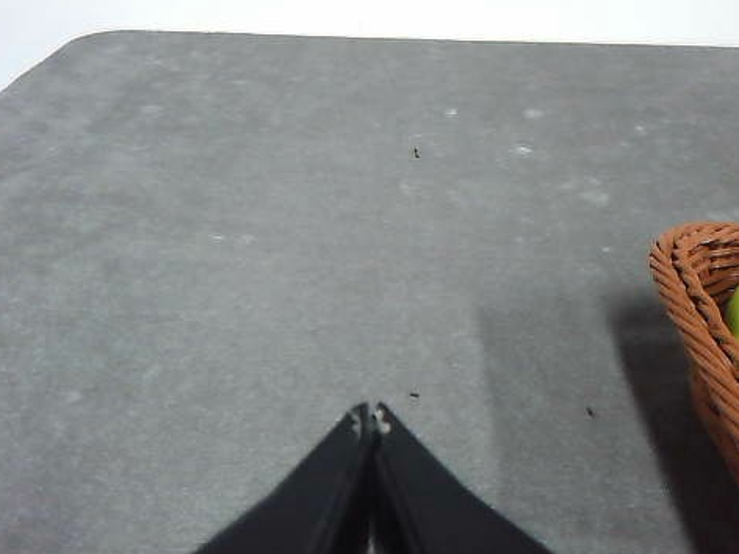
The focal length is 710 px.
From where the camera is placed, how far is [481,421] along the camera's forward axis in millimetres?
289

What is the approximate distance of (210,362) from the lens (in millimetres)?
317

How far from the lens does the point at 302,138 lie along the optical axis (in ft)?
1.708

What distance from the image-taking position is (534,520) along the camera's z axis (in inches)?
9.85

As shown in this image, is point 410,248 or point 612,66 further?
point 612,66

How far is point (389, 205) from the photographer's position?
0.439 meters

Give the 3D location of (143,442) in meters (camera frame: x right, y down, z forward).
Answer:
(-0.088, 0.065, 0.278)

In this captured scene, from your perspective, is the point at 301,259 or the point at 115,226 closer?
the point at 301,259

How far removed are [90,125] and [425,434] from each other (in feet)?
1.252

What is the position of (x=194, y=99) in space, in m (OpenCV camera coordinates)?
(-0.142, -0.145, 0.582)

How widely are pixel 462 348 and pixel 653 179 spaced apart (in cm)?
22.9

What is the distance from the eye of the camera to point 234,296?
35.8cm

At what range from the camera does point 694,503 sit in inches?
10.15

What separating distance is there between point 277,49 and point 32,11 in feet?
0.843

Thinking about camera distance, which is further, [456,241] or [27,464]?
[456,241]

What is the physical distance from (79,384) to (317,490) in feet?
0.783

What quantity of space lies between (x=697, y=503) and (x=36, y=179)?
415mm

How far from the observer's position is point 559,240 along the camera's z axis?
1.340ft

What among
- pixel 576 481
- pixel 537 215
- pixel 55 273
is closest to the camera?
pixel 576 481

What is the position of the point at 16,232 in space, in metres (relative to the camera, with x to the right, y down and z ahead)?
(-0.200, -0.025, 0.405)

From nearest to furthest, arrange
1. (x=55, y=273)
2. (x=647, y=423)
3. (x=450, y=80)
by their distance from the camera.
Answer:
(x=647, y=423) → (x=55, y=273) → (x=450, y=80)

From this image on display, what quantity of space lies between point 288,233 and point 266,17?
0.398 meters

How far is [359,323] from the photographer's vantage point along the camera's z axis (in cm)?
34.1
